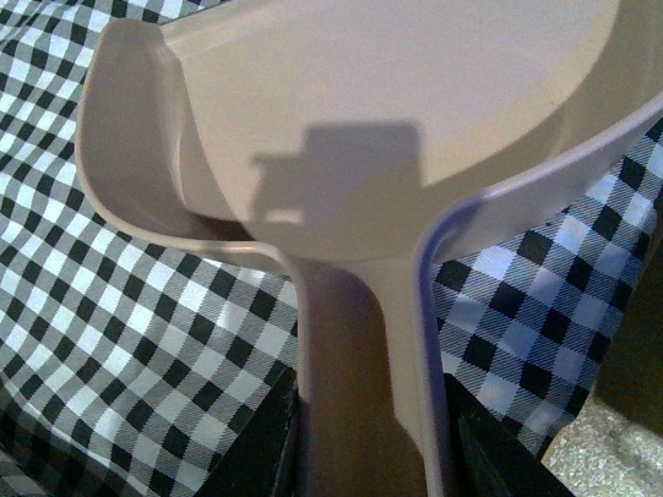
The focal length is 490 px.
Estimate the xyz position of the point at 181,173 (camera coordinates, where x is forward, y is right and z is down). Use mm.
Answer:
(214, -66, -33)

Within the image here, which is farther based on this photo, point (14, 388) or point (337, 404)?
point (14, 388)

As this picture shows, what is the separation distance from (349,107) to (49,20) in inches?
8.06

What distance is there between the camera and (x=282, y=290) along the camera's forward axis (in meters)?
0.19

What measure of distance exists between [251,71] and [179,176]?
5.8 centimetres

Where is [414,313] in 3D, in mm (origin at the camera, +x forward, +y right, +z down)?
(91, 16, 12)

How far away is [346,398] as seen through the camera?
0.10 meters

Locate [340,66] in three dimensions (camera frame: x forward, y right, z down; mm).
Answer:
(207, 4, -76)

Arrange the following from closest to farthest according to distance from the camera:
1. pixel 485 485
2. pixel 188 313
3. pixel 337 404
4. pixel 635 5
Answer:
pixel 485 485, pixel 337 404, pixel 635 5, pixel 188 313

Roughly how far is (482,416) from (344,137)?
0.14 metres

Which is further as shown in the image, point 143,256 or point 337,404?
point 143,256

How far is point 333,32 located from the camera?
21.2 centimetres

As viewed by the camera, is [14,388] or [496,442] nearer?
[496,442]

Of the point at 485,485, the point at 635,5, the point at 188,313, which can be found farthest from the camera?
the point at 188,313

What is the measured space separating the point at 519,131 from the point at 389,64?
60 mm

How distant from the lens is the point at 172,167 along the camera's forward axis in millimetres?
214

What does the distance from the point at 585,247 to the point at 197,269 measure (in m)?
0.15

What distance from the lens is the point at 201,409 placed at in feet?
0.62

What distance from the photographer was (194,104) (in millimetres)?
227

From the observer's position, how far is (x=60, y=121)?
267 mm

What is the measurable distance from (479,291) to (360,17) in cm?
12.4

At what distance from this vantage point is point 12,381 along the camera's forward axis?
0.23m

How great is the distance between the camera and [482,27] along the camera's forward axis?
18.8cm
